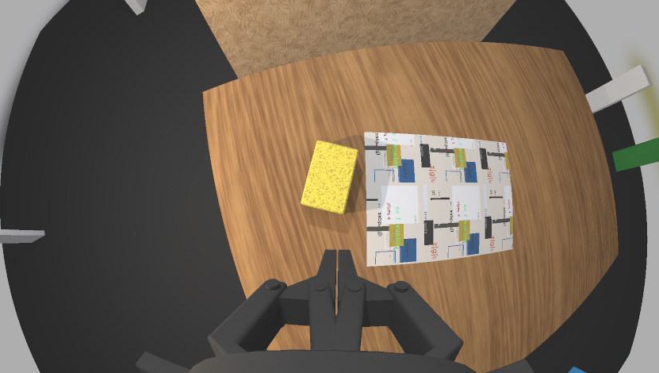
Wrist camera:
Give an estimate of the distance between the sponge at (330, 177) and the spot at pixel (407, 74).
Roughly 24.8 centimeters in a straight line.
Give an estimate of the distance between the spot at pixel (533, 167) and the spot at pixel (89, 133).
Roughly 229.3 centimeters in a straight line.
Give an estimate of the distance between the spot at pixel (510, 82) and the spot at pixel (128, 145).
Roughly 174.7 centimeters in a straight line.
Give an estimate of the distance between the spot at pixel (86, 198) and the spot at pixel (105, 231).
Roughly 31.6 centimeters in a straight line.
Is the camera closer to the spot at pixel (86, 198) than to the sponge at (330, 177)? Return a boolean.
False
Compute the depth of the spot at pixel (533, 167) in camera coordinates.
Depth: 37.8 centimeters.
